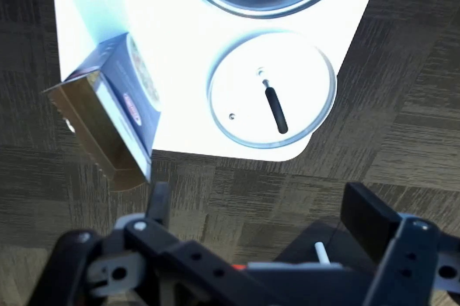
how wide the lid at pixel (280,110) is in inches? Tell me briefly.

Something like 6.3 inches.

